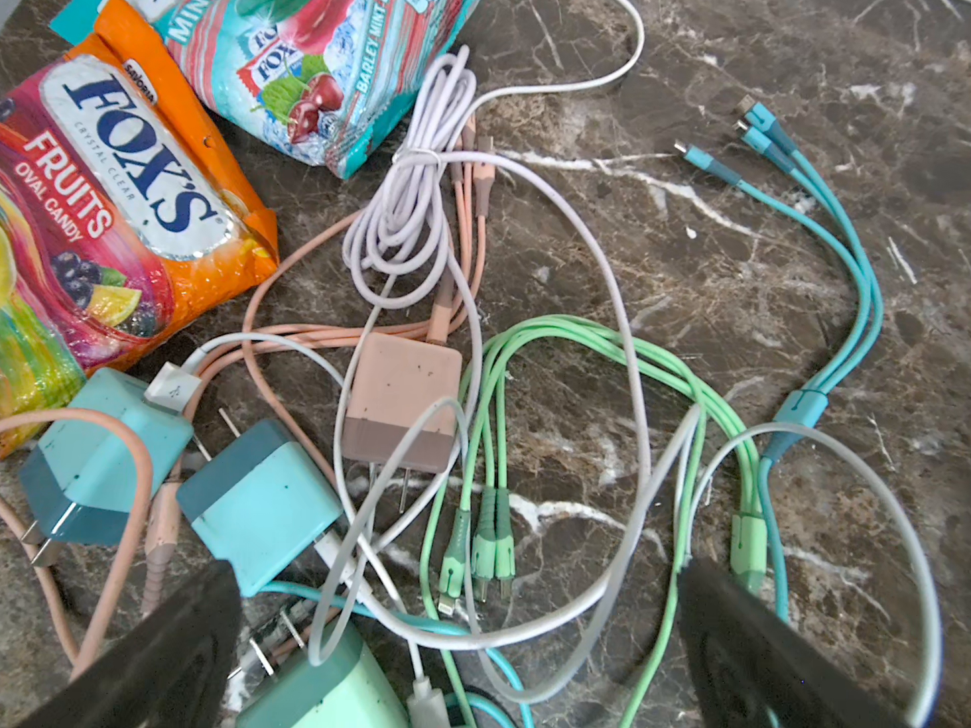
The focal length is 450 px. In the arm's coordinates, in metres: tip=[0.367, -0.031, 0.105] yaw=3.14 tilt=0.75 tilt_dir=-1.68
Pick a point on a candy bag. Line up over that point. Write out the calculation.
Candy bag: pixel (40, 239)
Where the gripper would land: (429, 533)
Error right in the image ≈ -0.151 m
Error up in the image ≈ 0.104 m
Image right, in the arm's axes = (cos(yaw), sin(yaw)) = (cos(3.14), sin(3.14)) = (-1.000, 0.002)
Image up, in the arm's axes = (-sin(yaw), cos(yaw)) = (-0.002, -1.000)
Move = error right × image right + error up × image up = -0.151 × (-1.000, 0.002) + 0.104 × (-0.002, -1.000) = (0.151, -0.104) m
Goal = tip + move = (0.367, -0.031) + (0.151, -0.104) = (0.518, -0.135) m
Distance to move = √(0.151² + (-0.104)²) = 0.183 m
Lined up already (within 0.02 m)? 0.183 ≥ 0.02, so no
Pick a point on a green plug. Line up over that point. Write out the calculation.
Green plug: pixel (456, 553)
Where the gripper would land: (429, 533)
Error right in the image ≈ 0.011 m
Error up in the image ≈ -0.007 m
Image right, in the arm's axes = (cos(yaw), sin(yaw)) = (cos(3.14), sin(3.14)) = (-1.000, 0.002)
Image up, in the arm's axes = (-sin(yaw), cos(yaw)) = (-0.002, -1.000)
Move = error right × image right + error up × image up = 0.011 × (-1.000, 0.002) + (-0.007) × (-0.002, -1.000) = (-0.011, 0.007) m
Goal = tip + move = (0.367, -0.031) + (-0.011, 0.007) = (0.356, -0.024) m
Distance to move = √((-0.011)² + 0.007²) = 0.013 m
Lined up already (within 0.02 m)? 0.013 < 0.02, so yes
